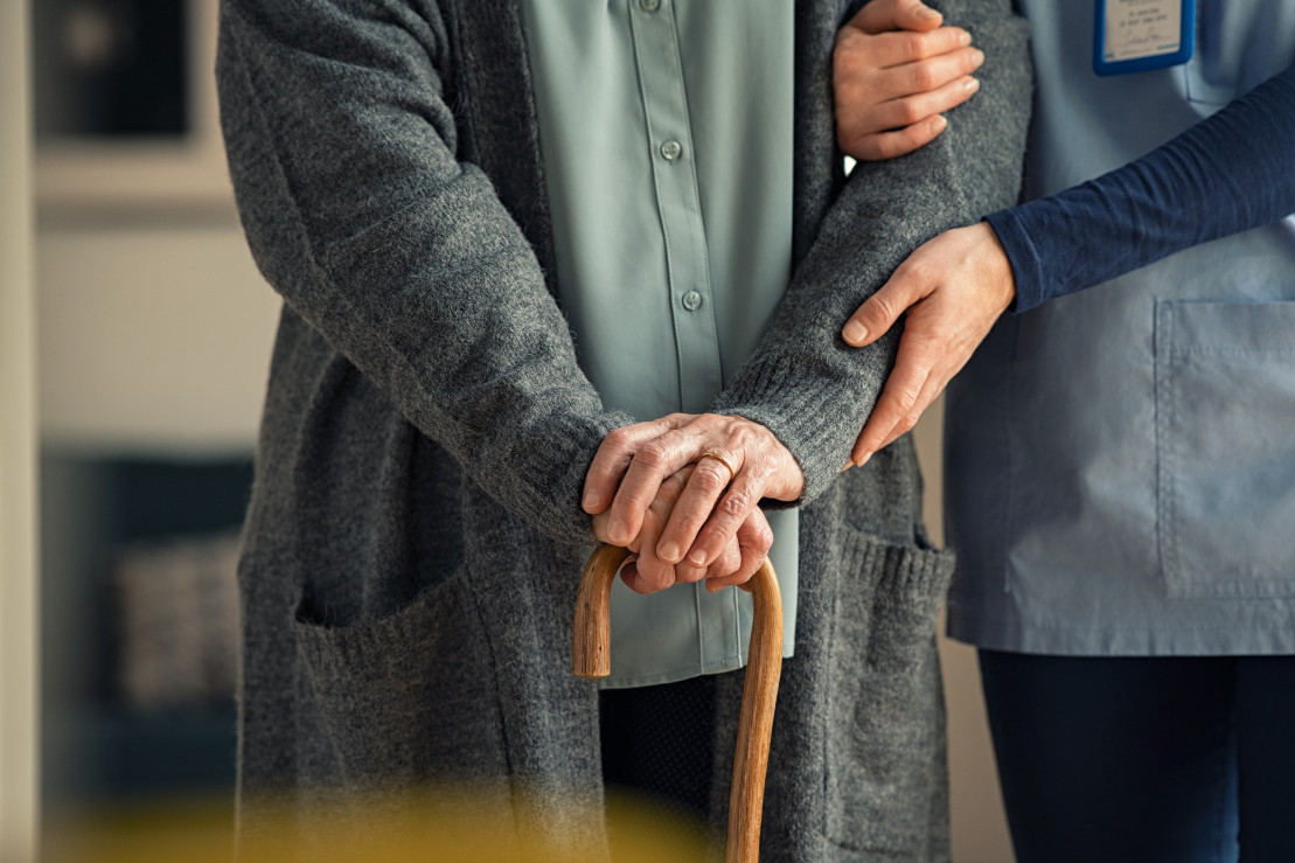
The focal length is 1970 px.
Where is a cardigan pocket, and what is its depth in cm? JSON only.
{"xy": [885, 697], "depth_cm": 111.2}
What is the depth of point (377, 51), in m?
1.022
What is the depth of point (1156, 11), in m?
1.092
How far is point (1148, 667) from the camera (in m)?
1.133
